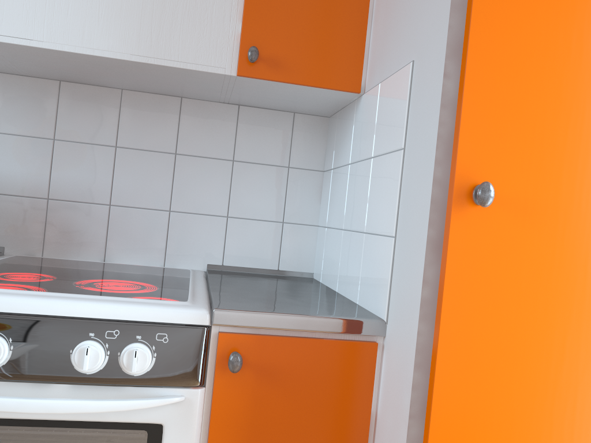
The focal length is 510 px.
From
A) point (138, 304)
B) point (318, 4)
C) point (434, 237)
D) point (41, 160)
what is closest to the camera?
point (434, 237)

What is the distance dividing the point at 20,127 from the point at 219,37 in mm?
716

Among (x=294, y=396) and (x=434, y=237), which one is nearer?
(x=434, y=237)

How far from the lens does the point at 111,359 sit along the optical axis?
97cm

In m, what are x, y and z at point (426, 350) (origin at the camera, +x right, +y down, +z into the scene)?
(0.27, 0.25, 0.94)

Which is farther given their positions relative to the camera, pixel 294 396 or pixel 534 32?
pixel 294 396

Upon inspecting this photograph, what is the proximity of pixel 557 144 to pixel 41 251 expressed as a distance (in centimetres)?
143

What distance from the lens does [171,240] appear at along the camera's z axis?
1656mm

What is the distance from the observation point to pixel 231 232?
1687 mm

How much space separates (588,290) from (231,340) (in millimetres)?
644

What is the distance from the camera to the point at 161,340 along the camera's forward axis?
3.26ft

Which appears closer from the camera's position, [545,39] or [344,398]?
[545,39]

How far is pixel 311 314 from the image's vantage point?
1056mm

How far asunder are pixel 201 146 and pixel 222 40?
423mm

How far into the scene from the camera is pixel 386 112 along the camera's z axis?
1192 millimetres

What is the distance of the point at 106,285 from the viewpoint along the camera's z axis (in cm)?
117

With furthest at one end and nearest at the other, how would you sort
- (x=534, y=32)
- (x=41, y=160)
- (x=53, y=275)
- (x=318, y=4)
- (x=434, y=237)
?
(x=41, y=160) > (x=318, y=4) > (x=53, y=275) > (x=434, y=237) > (x=534, y=32)

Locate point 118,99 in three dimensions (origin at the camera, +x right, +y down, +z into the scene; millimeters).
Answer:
(-515, -369, 1624)

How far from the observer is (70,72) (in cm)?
149

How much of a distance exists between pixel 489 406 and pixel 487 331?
122 millimetres

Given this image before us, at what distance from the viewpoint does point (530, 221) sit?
83 centimetres

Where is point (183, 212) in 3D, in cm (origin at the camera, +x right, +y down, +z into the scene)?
(-31, -1, 166)

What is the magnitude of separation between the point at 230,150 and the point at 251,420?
0.91 metres
